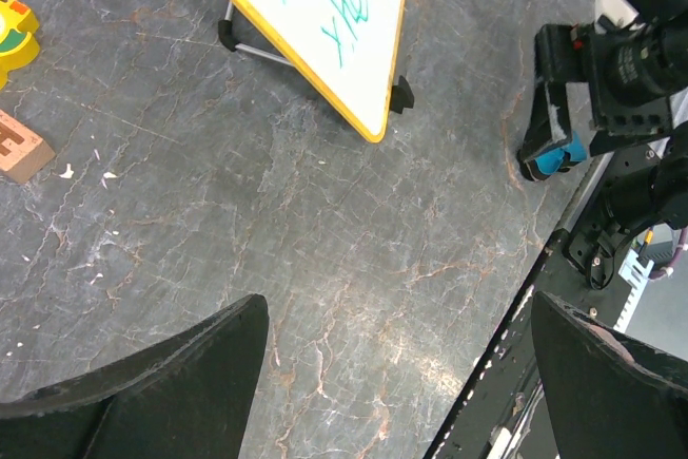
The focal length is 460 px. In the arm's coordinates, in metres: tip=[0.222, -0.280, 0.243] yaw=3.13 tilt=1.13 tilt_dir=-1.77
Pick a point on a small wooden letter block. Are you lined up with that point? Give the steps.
Small wooden letter block: pixel (0, 139)
Where the gripper would land if it went straight down: (292, 329)
Offset right in the picture ≈ -0.188 m
Offset up in the picture ≈ 0.112 m
Picture right, in the arm's axes = (cos(yaw), sin(yaw)) = (cos(3.13), sin(3.13)) = (-1.000, 0.012)
Picture up, in the arm's axes = (-sin(yaw), cos(yaw)) = (-0.012, -1.000)
Move = offset right * picture right + offset up * picture up = -0.188 * (-1.000, 0.012) + 0.112 * (-0.012, -1.000) = (0.187, -0.114) m
New position = tip + move = (0.222, -0.280) + (0.187, -0.114) = (0.409, -0.394) m
Distance to move = sqrt(0.187^2 + (-0.114)^2) = 0.219 m
Lined up (within 0.02 m)? 0.219 >= 0.02, so no
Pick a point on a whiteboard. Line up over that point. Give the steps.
Whiteboard: pixel (332, 29)
Where the gripper would land if it went straight down: (292, 329)
Offset right in the picture ≈ 0.006 m
Offset up in the picture ≈ 0.203 m
Picture right, in the arm's axes = (cos(yaw), sin(yaw)) = (cos(3.13), sin(3.13)) = (-1.000, 0.012)
Picture up, in the arm's axes = (-sin(yaw), cos(yaw)) = (-0.012, -1.000)
Move = offset right * picture right + offset up * picture up = 0.006 * (-1.000, 0.012) + 0.203 * (-0.012, -1.000) = (-0.008, -0.203) m
New position = tip + move = (0.222, -0.280) + (-0.008, -0.203) = (0.214, -0.483) m
Distance to move = sqrt((-0.008)^2 + (-0.203)^2) = 0.203 m
Already lined up (within 0.02 m)? 0.203 >= 0.02, so no
